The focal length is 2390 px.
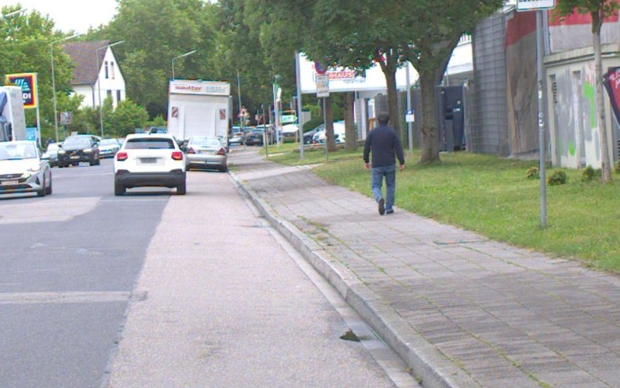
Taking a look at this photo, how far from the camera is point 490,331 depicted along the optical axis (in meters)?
16.5

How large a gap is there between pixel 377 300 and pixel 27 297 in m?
3.60

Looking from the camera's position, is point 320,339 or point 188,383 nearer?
point 188,383

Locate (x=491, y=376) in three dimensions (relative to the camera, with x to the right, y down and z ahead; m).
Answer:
(1.02, 1.02, 13.53)

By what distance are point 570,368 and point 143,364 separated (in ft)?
11.2

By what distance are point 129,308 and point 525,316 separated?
448cm

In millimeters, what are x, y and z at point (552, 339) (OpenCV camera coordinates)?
(1559, 931, 15511)

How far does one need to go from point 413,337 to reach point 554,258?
7417 millimetres

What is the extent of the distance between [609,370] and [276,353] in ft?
12.0

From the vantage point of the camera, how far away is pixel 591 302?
1797 cm

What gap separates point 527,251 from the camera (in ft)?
84.5

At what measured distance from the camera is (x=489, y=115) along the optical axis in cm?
7674

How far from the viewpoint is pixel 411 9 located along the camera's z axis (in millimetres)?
59811

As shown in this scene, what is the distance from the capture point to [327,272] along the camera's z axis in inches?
1039

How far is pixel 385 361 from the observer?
16.3 m

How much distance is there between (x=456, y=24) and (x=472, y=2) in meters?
2.38

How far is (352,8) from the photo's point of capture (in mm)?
58078

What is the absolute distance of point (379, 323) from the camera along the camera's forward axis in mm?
19193

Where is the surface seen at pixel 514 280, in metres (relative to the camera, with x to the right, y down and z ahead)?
(1.78, 0.75, 20.94)
